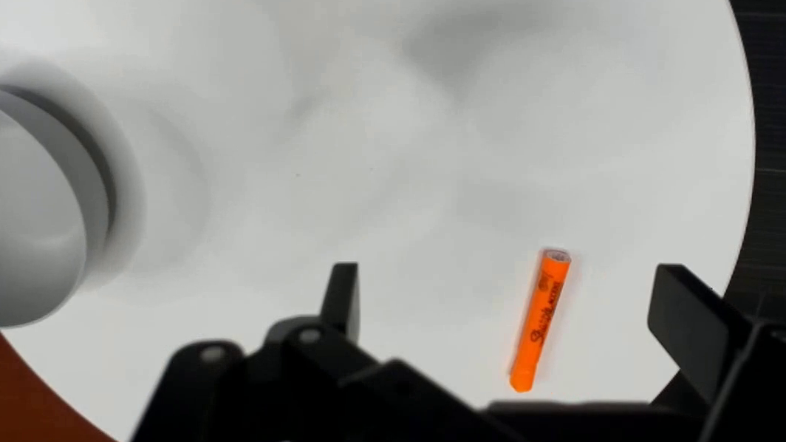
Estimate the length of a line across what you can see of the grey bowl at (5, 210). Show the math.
Actual size ≈ 15.7 cm
Edges: (16, 97), (16, 327)
Size in the image = 327 - 97 = 230 px
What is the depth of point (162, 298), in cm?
43.8
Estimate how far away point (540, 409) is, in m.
0.096
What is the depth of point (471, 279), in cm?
40.5
